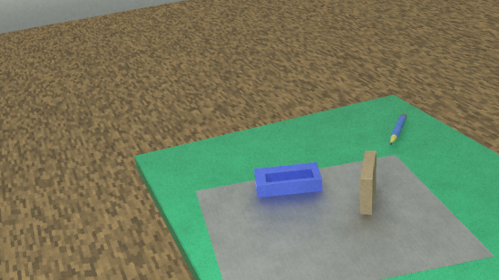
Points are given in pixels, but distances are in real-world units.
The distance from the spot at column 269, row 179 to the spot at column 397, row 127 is 28.2 cm.
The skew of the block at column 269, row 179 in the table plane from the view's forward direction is 89°.
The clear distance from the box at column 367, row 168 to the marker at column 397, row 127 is 13.4 cm.
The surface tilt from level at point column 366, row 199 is 90°.
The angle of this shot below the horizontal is 24°.
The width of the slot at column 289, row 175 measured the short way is 2.9 cm.
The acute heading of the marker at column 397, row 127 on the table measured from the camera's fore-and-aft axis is 24°.
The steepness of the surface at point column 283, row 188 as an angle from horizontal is 90°.
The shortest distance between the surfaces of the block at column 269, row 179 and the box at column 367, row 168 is 6.4 cm.
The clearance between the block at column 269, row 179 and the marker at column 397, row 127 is 15.1 cm.
